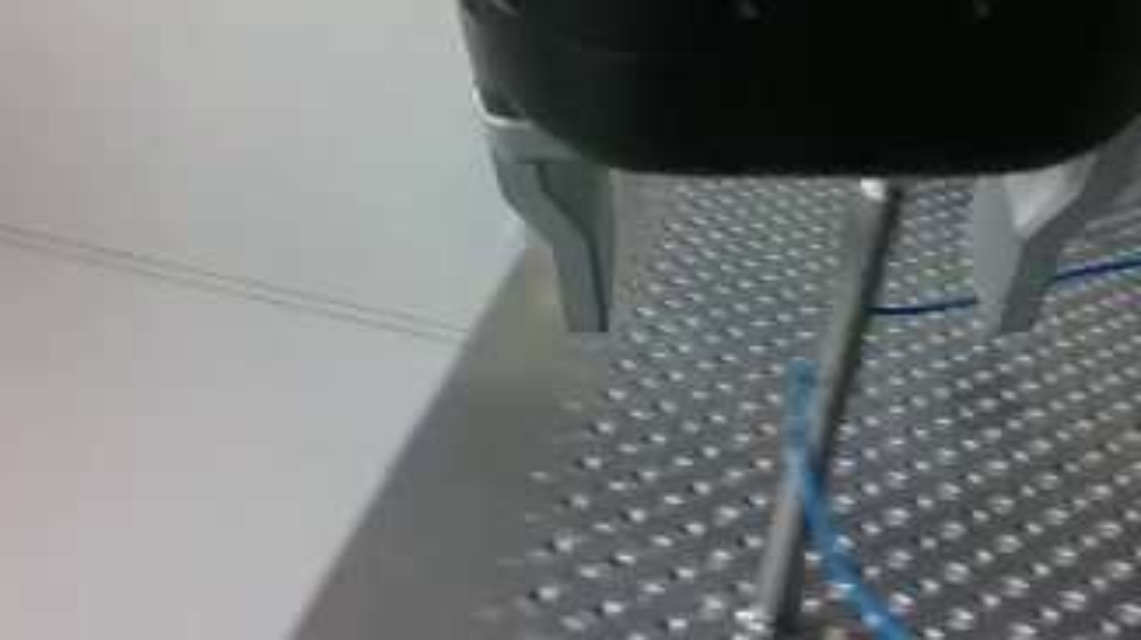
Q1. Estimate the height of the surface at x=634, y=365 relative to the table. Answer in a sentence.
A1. The surface at x=634, y=365 is 0.0 cm above the table.

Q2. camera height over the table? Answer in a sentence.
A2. The lens's height over the table is 26.0 cm.

